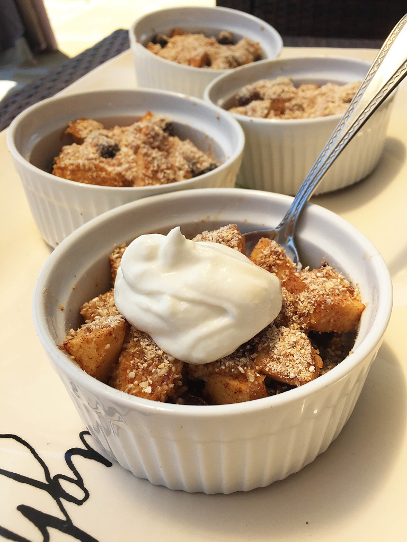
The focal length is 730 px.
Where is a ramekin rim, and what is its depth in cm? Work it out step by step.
Location: (214, 410)
Edges: (35, 321), (385, 326)
Span in the image = sqrt((385 - 35)^2 + (326 - 321)^2) = 350 px
Real span: about 8.7 cm
Distance = focal length * real span / span in the image = 730 * 8.7 / 350 = 18.1 cm
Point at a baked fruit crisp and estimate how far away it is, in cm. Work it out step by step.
Location: (252, 363)
Edges: (74, 361), (361, 313)
Span in the image = sqrt((361 - 74)^2 + (361 - 313)^2) = 291 px
Real span: about 8.0 cm
Distance = focal length * real span / span in the image = 730 * 8.0 / 291 = 20.1 cm
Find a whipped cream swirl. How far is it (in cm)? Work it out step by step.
Location: (194, 295)
Edges: (117, 274), (275, 316)
Span in the image = sqrt((275 - 117)^2 + (316 - 274)^2) = 163 px
Real span: about 4.3 cm
Distance = focal length * real span / span in the image = 730 * 4.3 / 163 = 19.3 cm
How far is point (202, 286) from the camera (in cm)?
19.2
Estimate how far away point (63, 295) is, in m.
0.216
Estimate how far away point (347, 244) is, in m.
0.225
